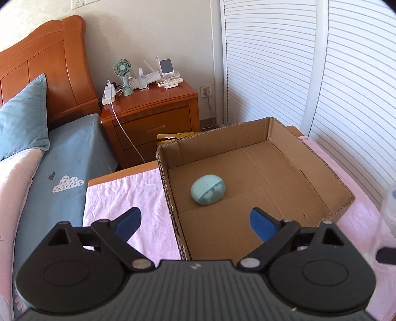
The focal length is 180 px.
i need the depth for the open cardboard box at (x=309, y=170)
=> 11 inches
How far is the pale green oval case at (x=208, y=189) from where the picture was taken?
=> 12 inches
Which one is more in the foreground, the point at (x=260, y=111) or the point at (x=244, y=250)?
=> the point at (x=244, y=250)
does the point at (x=180, y=67) sit closer to the lens than the point at (x=81, y=48) does
Write 1 for yes and 0 for no.
=> 0
